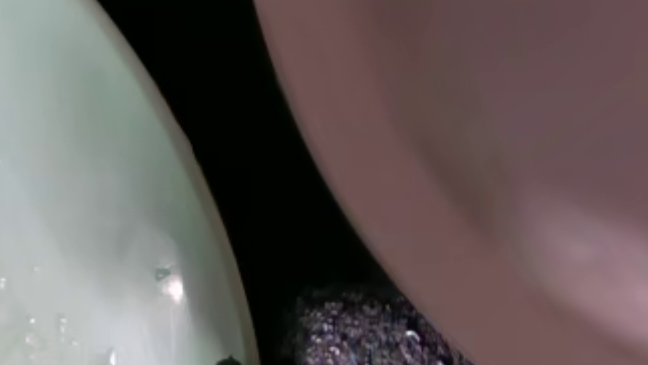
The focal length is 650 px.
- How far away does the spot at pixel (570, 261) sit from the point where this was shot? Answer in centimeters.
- about 9.5cm
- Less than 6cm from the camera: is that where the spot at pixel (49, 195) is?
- no
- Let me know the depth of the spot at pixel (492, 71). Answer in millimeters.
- about 90mm
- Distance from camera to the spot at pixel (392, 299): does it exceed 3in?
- yes
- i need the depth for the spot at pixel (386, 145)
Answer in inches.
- about 3.5in
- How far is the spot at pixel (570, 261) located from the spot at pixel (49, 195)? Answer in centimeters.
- about 7.9cm
